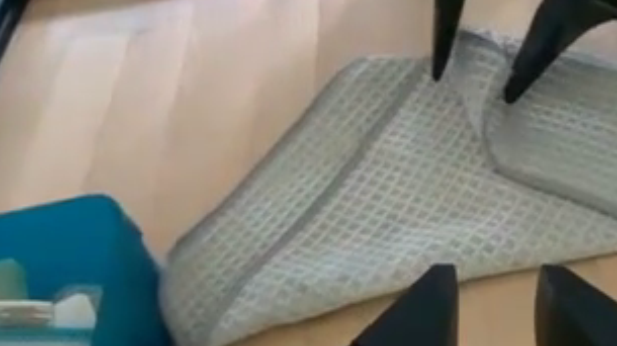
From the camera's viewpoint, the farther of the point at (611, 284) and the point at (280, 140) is the point at (280, 140).
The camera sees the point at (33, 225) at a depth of 32.4 cm.
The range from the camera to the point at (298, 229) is 34.8 cm.
